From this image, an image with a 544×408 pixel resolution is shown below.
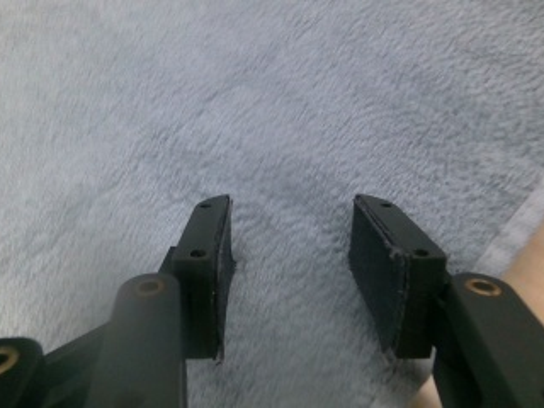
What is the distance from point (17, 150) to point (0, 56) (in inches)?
2.70

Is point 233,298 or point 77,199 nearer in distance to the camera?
point 233,298

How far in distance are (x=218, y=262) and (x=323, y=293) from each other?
0.116ft

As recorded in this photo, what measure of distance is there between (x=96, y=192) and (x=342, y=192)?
9.5 cm

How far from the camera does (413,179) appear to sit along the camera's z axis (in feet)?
0.39

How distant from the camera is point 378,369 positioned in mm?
90

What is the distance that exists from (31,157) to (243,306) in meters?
0.13

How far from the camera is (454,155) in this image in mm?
121

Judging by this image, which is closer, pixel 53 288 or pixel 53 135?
pixel 53 288

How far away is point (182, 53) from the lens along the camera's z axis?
0.572ft

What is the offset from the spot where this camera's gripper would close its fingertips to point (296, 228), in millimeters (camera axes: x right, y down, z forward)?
(3, 1, 1)

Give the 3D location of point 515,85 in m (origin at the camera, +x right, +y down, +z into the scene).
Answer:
(0.087, -0.042, 0.133)

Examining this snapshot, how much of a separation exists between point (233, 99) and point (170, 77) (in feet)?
0.11

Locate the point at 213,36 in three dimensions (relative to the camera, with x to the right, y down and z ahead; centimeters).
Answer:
(-2.8, -8.1, 17.6)

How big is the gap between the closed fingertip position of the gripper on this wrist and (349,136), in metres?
0.04

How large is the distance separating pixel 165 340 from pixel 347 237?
6.7 centimetres

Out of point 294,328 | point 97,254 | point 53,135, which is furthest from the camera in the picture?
point 53,135

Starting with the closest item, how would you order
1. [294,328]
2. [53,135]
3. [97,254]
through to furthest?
[294,328], [97,254], [53,135]

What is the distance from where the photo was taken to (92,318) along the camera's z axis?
0.11 meters

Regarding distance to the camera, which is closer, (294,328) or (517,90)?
(294,328)

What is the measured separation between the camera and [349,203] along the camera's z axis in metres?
0.12

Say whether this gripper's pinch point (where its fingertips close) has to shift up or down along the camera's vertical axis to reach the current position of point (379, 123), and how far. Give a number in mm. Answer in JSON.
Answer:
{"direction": "up", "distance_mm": 36}

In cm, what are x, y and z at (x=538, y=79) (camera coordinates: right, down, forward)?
(9.4, -4.4, 13.3)

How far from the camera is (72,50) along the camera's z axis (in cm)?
18.7

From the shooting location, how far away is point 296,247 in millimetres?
110

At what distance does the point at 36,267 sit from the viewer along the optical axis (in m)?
0.13

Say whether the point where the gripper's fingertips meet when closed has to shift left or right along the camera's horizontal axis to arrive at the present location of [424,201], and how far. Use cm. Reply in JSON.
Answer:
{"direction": "right", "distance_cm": 4.1}
